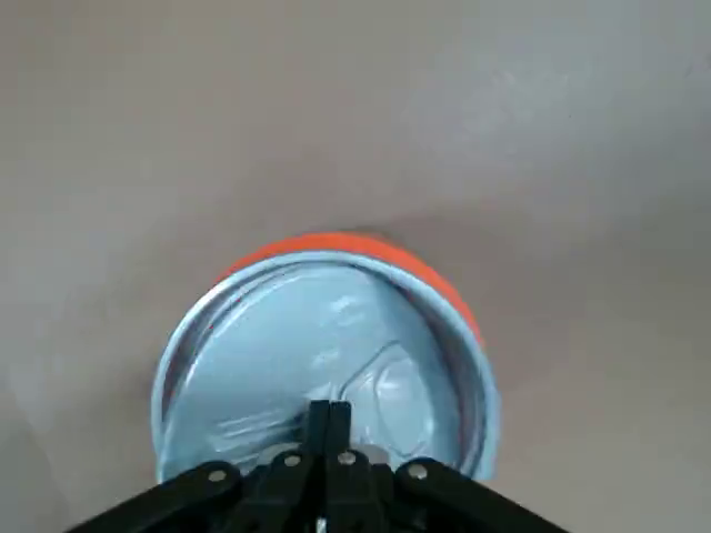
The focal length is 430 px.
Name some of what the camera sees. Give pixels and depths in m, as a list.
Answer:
- round grey metallic lid [321,356]: 0.165 m

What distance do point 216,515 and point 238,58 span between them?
15.81 inches

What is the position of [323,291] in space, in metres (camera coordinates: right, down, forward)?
(-0.013, 0.009, 0.164)

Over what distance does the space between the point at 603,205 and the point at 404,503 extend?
0.379 m

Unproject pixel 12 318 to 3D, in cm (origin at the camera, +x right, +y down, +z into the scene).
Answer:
(-34.1, 4.9, 42.2)

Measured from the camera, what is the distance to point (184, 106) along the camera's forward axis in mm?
398

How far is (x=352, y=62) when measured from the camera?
1.273ft

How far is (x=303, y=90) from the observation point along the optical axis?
39.2 centimetres

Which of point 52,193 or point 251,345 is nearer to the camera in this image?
point 251,345

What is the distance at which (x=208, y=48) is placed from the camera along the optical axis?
39.2cm

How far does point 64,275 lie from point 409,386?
39.5 centimetres

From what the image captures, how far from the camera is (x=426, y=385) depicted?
0.168 metres

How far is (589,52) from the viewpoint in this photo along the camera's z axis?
1.245 feet

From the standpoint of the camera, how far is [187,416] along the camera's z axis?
0.530 ft

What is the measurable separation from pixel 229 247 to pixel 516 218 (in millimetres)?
269

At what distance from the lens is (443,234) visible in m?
0.398

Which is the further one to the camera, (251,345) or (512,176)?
(512,176)

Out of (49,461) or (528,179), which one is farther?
(49,461)
